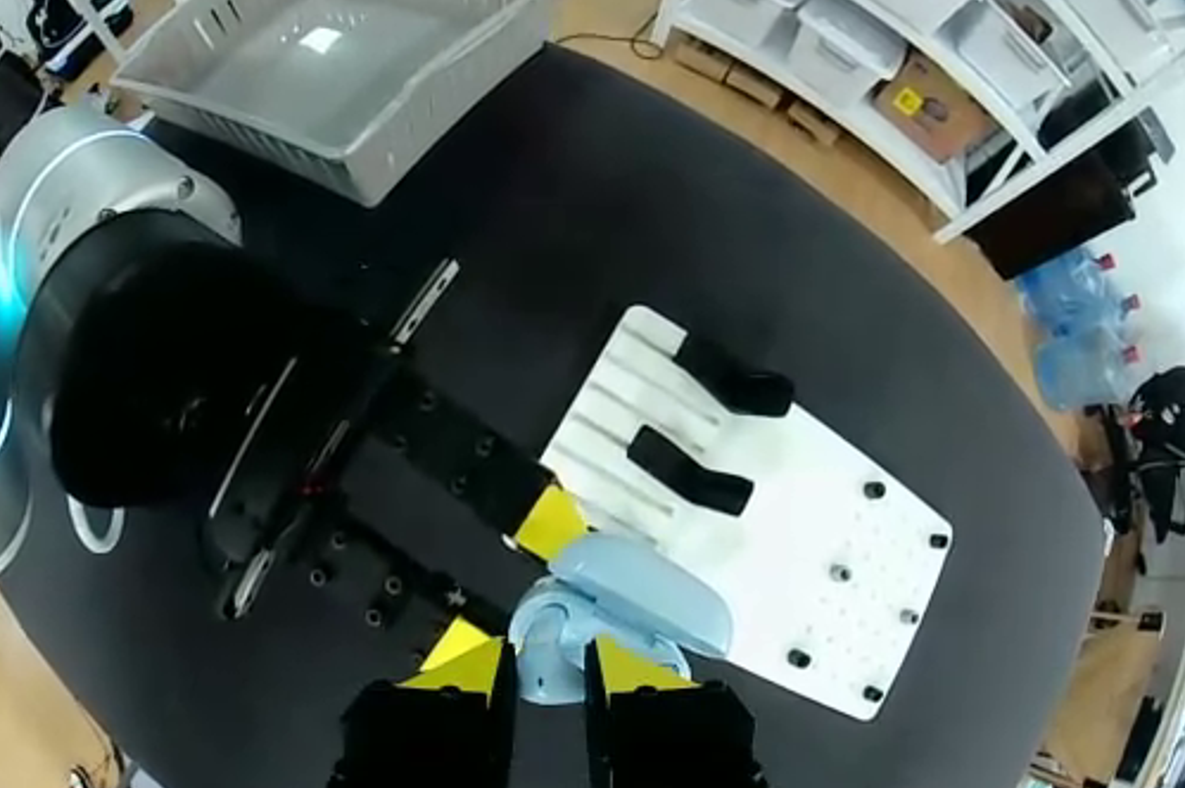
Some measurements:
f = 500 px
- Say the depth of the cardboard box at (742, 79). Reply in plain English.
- It's roughly 1.171 m from the lens.
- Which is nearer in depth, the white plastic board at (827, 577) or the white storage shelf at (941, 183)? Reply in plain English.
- The nearer one is the white plastic board.
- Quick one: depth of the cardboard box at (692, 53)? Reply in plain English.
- It's roughly 1.172 m from the lens.
